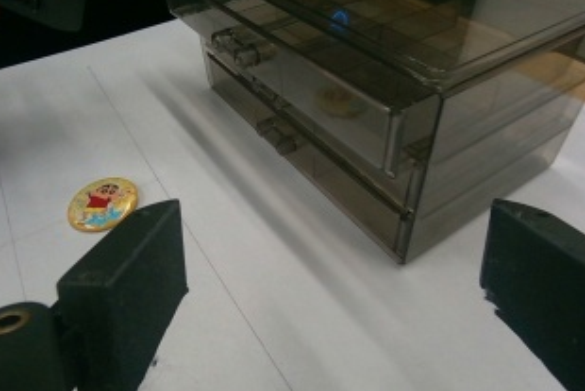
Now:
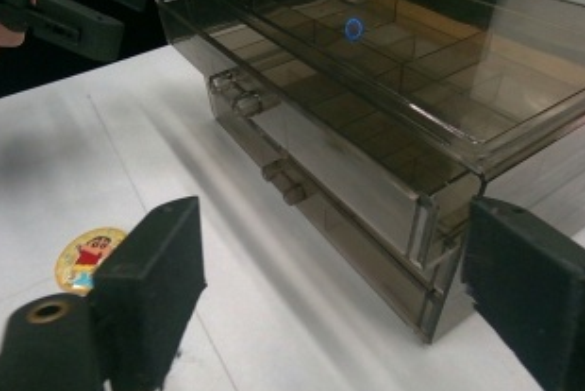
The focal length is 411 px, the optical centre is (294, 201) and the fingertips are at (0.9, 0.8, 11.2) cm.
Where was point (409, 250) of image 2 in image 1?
[384, 162]
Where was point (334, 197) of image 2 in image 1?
[323, 145]
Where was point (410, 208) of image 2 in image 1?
[384, 123]
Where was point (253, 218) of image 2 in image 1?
[248, 169]
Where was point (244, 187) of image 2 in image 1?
[239, 144]
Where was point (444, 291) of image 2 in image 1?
[414, 210]
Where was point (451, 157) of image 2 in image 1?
[419, 82]
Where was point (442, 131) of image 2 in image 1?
[413, 65]
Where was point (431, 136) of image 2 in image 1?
[404, 70]
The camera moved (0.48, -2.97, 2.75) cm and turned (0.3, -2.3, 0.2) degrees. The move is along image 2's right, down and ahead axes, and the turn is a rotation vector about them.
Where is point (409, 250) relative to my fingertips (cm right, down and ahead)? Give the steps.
Match in image 1: (384, 162)
Lens distortion: small
Without the rotation = (384, 162) rotated by (-0.3, 2.3, -0.2) degrees = (401, 163)
Disparity in y = 163 - 250 = -87 px
Pixels from centre = 163 - 201 = -38 px
Depth = (focal length * move down - pixels from centre * move ahead) / disparity = (411 * (-2.97) - (-38) * 2.75) / (-87) = (-1220.67 - (-104.5)) / (-87) = -1116.17 / (-87) = 12.8 cm
Right of the camera = (x - centre x) * depth / focal length = (409 - 294) * 12.8 / 411 = 3.6 cm
Down from the camera = (y - centre y) * depth / focal length = (250 - 201) * 12.8 / 411 = 1.5 cm
Offset = (right, down, depth) - fingertips = (3.6, 1.5, 12.8) - (0.9, 0.8, 11.2) = (2.7, 0.7, 1.6) cm
Between the fingers? maybe
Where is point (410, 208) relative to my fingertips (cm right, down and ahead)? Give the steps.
Match in image 1: (384, 123)
Lens distortion: small
Without the rotation = (384, 123) rotated by (-0.3, 2.3, -0.2) degrees = (401, 124)
Disparity in y = 124 - 208 = -84 px
Pixels from centre = 124 - 201 = -77 px
Depth = (focal length * move down - pixels from centre * move ahead) / disparity = (411 * (-2.97) - (-77) * 2.75) / (-84) = (-1220.67 - (-211.75)) / (-84) = -1008.92 / (-84) = 12.0 cm
Right of the camera = (x - centre x) * depth / focal length = (410 - 294) * 12.0 / 411 = 3.4 cm
Down from the camera = (y - centre y) * depth / focal length = (208 - 201) * 12.0 / 411 = 0.2 cm
Offset = (right, down, depth) - fingertips = (3.4, 0.2, 12.0) - (0.9, 0.8, 11.2) = (2.5, -0.6, 0.8) cm
Between the fingers? maybe
